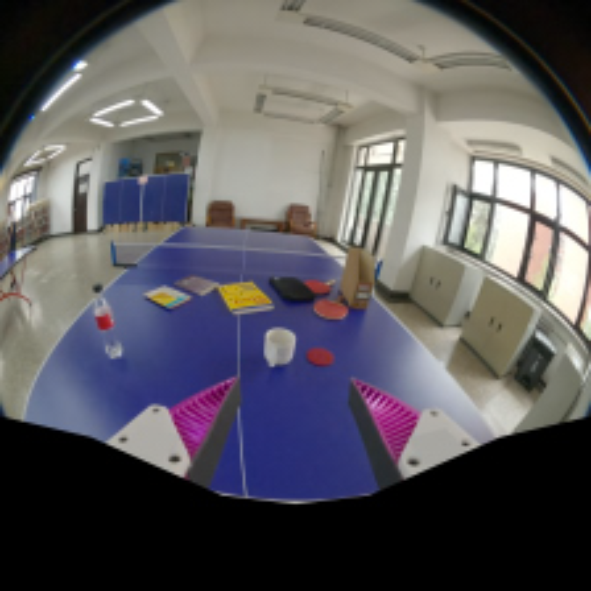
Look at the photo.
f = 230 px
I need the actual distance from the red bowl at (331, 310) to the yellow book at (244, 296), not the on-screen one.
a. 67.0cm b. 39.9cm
b. 39.9cm

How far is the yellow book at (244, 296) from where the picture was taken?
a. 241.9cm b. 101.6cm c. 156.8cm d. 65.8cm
b. 101.6cm

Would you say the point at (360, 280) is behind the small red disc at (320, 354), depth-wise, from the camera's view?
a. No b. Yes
b. Yes

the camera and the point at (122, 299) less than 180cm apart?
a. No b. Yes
b. Yes

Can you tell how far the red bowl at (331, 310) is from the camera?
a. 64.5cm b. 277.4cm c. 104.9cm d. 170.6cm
c. 104.9cm

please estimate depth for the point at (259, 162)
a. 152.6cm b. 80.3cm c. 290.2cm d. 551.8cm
d. 551.8cm

